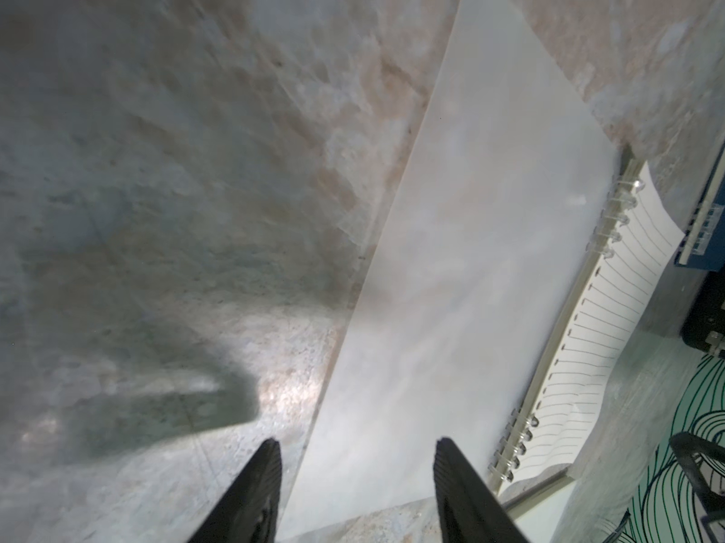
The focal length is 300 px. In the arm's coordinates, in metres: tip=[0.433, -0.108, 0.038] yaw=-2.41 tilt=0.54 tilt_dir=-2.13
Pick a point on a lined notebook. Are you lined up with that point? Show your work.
Lined notebook: pixel (635, 236)
Going straight down, the gripper lands at: (319, 390)
Gap right in the picture ≈ 0.245 m
Gap up in the picture ≈ 0.032 m
Picture right, in the arm's axes = (cos(yaw), sin(yaw)) = (cos(-2.41), sin(-2.41)) = (-0.744, -0.668)
Picture up, in the arm's axes = (-sin(yaw), cos(yaw)) = (0.668, -0.744)
Move = gap right · picture right + gap up · picture up = 0.245 · (-0.744, -0.668) + 0.032 · (0.668, -0.744) = (-0.161, -0.187) m
Target = tip + move = (0.433, -0.108) + (-0.161, -0.187) = (0.272, -0.295) m
Length of the move = √((-0.161)² + (-0.187)²) = 0.247 m
Lined up (within 0.02 m)? 0.247 ≥ 0.02, so no
